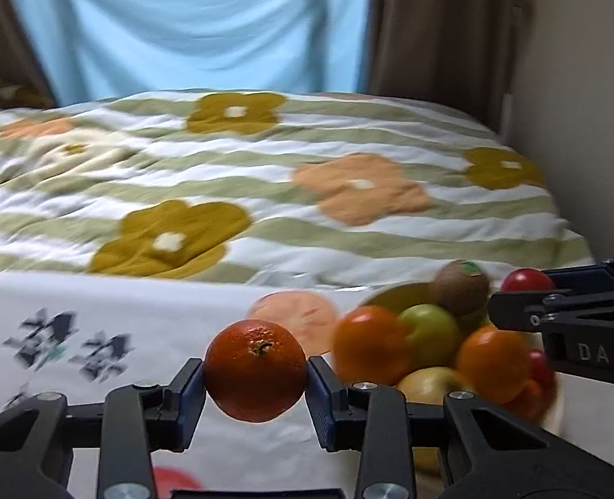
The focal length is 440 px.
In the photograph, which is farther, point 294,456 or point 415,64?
point 415,64

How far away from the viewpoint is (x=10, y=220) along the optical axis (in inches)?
31.96

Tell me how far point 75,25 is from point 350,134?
45.00 inches

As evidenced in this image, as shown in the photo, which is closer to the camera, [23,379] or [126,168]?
[23,379]

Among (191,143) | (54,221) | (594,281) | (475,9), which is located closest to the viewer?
(594,281)

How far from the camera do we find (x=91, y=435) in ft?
0.29

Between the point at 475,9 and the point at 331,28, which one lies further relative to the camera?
the point at 331,28

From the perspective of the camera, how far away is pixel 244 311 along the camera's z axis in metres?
0.40

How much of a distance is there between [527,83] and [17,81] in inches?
73.80

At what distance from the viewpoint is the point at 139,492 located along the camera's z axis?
0.06 m

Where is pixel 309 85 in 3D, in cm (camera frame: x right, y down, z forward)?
(1.8, -62.5, 159.3)

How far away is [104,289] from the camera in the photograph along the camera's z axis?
410 millimetres

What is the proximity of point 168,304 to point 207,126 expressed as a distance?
2.749 feet

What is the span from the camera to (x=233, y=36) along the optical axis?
145.1 cm

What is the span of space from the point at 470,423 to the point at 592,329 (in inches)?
2.52

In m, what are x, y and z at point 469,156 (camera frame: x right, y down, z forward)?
(0.427, -0.243, 1.077)

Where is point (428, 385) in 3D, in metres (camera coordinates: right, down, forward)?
(0.081, 0.088, 0.271)

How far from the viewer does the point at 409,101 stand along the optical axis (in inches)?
53.42

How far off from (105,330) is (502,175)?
0.94 m

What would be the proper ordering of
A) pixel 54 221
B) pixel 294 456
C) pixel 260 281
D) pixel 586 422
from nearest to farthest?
1. pixel 294 456
2. pixel 586 422
3. pixel 260 281
4. pixel 54 221

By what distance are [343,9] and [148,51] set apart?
2.409 ft

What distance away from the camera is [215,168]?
963 millimetres

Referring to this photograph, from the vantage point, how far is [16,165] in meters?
0.94
